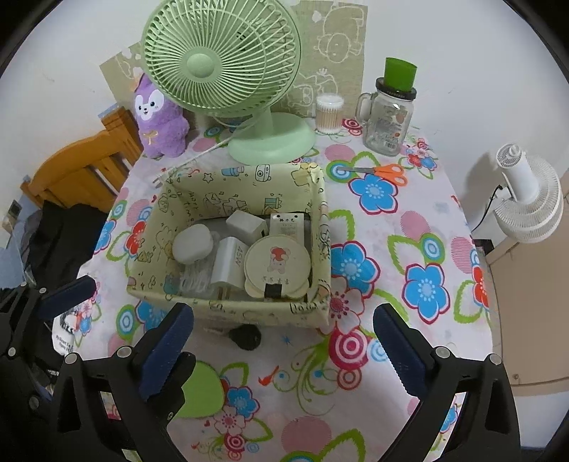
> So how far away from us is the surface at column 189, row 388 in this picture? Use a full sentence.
In camera coordinates, the surface at column 189, row 388 has a depth of 205 mm.
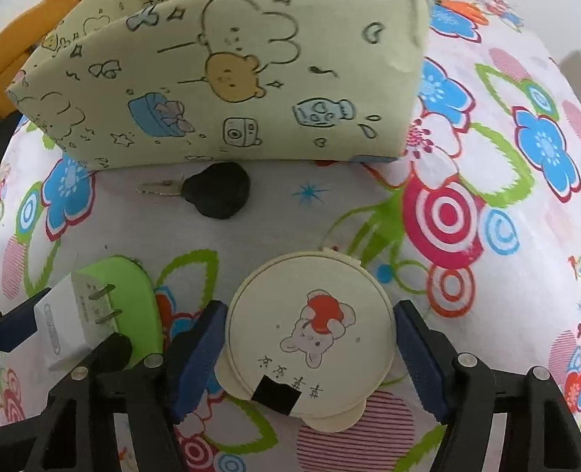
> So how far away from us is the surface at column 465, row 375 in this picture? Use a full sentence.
In camera coordinates, the surface at column 465, row 375 has a depth of 61 mm.
